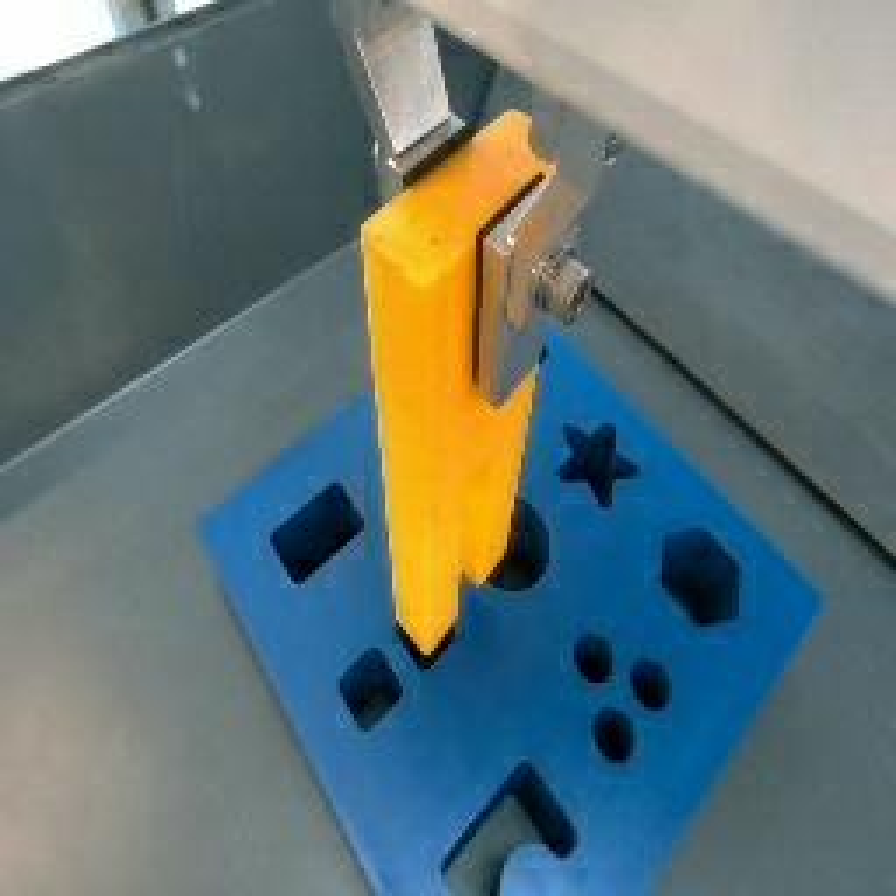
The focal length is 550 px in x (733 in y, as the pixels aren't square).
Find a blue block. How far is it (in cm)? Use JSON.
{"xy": [607, 691], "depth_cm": 24.6}
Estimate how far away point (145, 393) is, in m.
0.386
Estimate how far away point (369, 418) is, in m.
0.315
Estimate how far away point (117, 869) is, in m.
0.253
